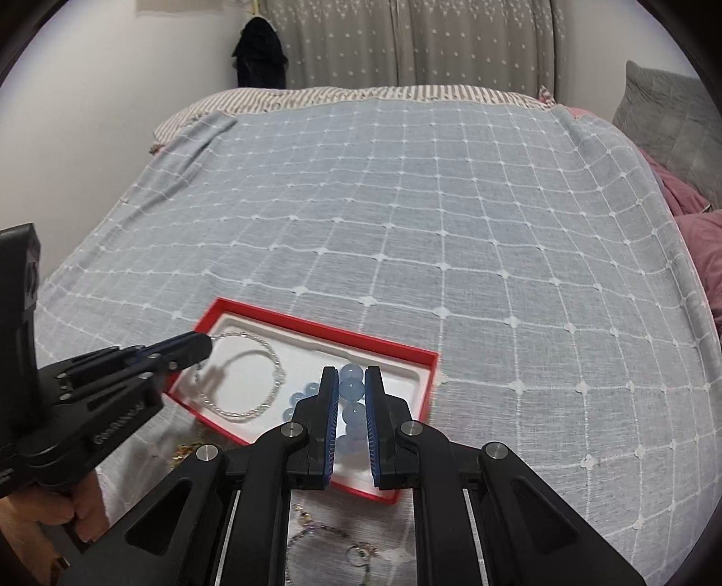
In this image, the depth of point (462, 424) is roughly 18.3 cm.
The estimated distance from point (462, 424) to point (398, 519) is 8.5 cm.
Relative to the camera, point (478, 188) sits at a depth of 44.5 cm.
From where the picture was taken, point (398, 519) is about 14.1 cm away.
